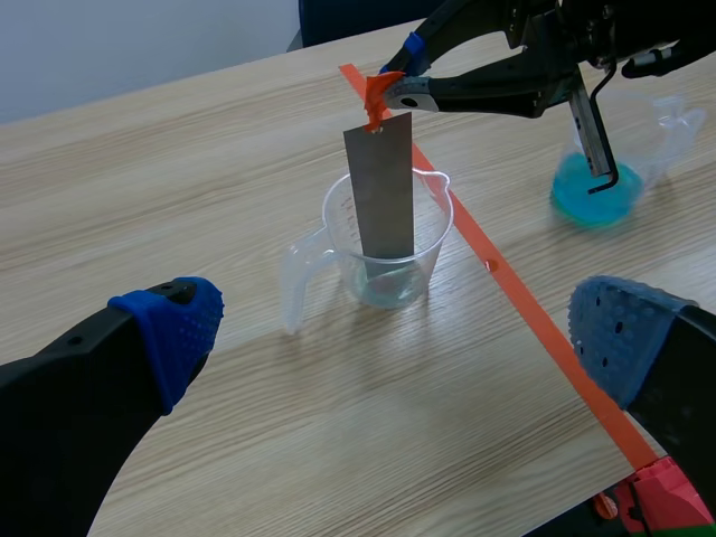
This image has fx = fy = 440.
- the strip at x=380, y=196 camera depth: 29 centimetres.
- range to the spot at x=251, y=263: 40 centimetres.
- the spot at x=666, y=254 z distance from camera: 39 centimetres.
